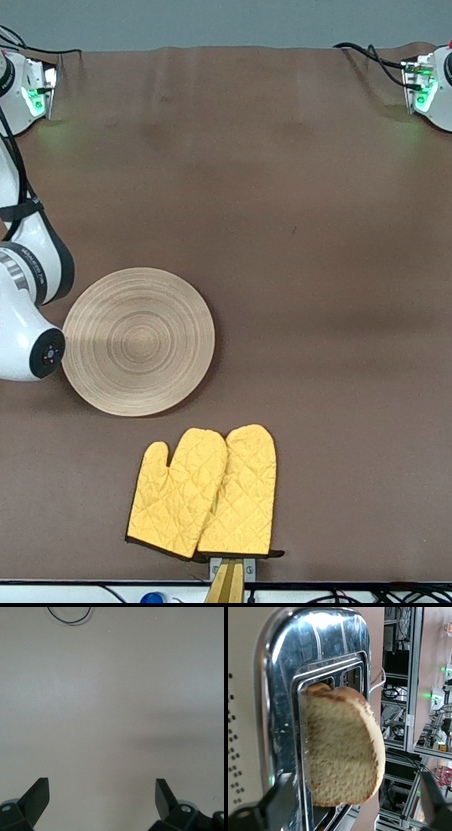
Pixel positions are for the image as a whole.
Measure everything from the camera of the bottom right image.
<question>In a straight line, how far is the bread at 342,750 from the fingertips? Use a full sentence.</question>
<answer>The bread at 342,750 sits 27mm from the gripper's fingertips.</answer>
